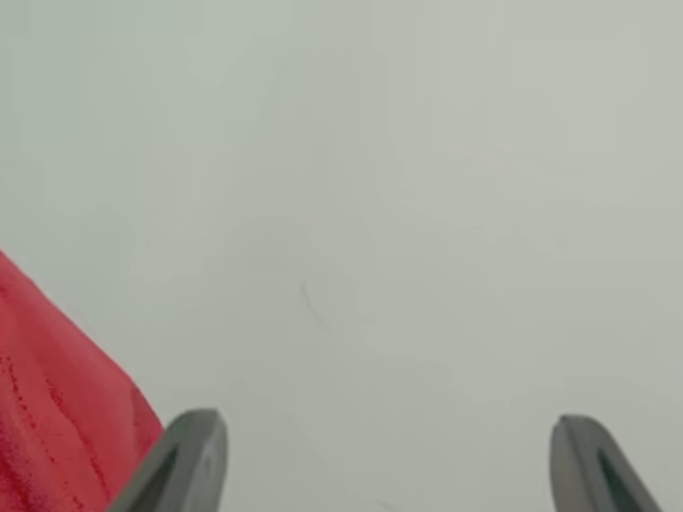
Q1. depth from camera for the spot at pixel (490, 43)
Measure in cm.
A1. 56.6 cm

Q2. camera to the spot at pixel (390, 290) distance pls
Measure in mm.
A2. 638 mm

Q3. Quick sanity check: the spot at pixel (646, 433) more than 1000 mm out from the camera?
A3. No

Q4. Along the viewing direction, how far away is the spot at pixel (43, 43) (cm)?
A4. 71.8 cm

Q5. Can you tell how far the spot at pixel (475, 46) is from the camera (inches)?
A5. 22.5 in

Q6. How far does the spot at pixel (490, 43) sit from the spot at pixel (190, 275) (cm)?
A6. 31.3 cm

